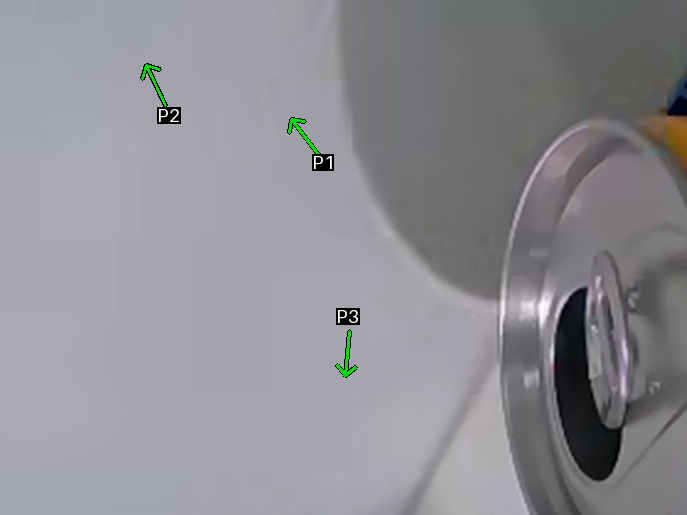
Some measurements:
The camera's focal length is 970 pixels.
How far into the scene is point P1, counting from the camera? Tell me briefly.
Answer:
It's 46.6 cm away.
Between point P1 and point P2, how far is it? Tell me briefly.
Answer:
Somewhere around 7.9 cm.
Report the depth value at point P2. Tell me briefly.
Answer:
Roughly 41.4 cm from the viewpoint.
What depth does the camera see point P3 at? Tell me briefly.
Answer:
Roughly 62.5 cm from the viewpoint.
